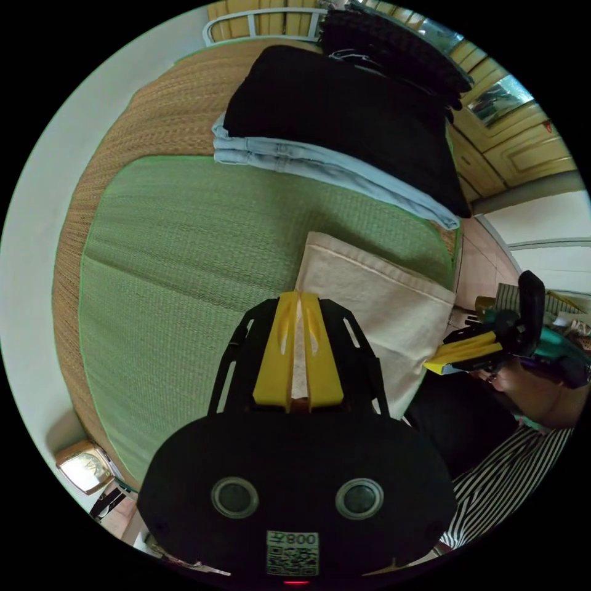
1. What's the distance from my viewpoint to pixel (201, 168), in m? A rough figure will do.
Around 0.22 m.
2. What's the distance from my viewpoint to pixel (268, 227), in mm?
Around 240 mm.
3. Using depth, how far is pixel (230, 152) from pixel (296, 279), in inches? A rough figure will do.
Around 9 in.
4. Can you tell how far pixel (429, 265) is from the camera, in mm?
Around 259 mm.
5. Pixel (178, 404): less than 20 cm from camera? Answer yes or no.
No.
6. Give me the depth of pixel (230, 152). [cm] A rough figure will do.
Around 20 cm.
